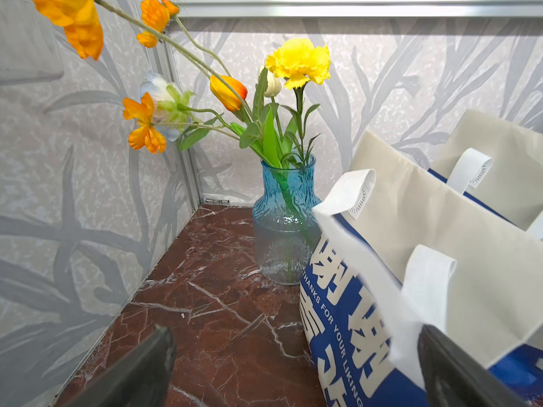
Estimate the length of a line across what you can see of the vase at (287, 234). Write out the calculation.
Physical span ≈ 18.7 cm
Edge pixels: (284, 169), (290, 284)
Span in the image = √((290 - 284)² + (284 - 169)²) = 115 px
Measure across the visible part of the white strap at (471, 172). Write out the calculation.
Physical span ≈ 3.2 cm
Edge pixels: (456, 163), (481, 179)
Span in the image = √((481 - 456)² + (179 - 163)²) = 30 px
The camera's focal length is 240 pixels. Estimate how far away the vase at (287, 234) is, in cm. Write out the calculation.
Depth = focal length × physical span / span in the image = 240 × 18.7 / 115 = 39.0 cm
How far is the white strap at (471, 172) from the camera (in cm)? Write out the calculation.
Depth = focal length × physical span / span in the image = 240 × 3.2 / 30 = 25.6 cm
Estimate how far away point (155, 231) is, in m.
0.518
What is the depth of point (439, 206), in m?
0.159
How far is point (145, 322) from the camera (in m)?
0.363
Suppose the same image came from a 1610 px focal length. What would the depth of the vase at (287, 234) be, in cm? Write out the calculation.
Depth = focal length × physical span / span in the image = 1610 × 18.7 / 115 = 261.8 cm
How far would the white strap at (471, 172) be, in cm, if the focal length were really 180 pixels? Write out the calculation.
Depth = focal length × physical span / span in the image = 180 × 3.2 / 30 = 19.2 cm
